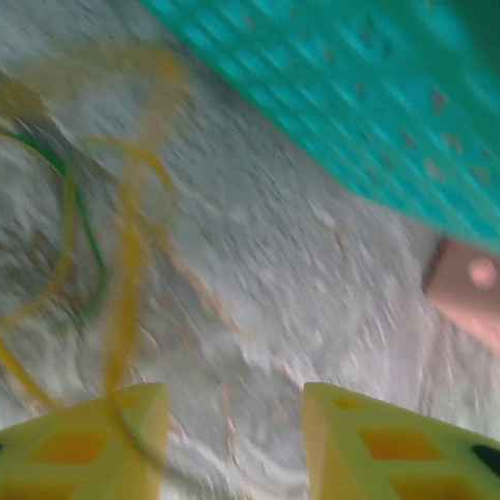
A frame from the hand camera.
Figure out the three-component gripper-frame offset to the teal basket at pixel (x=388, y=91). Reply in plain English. To get to the teal basket: 2.3 centimeters right, 6.7 centimeters up and 0.3 centimeters back.
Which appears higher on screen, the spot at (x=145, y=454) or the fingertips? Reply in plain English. In the 2D image, the fingertips appear higher than the spot at (x=145, y=454).
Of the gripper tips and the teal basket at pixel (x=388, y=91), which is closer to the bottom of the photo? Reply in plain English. The gripper tips are nearer the bottom of the photo than the teal basket at pixel (x=388, y=91).
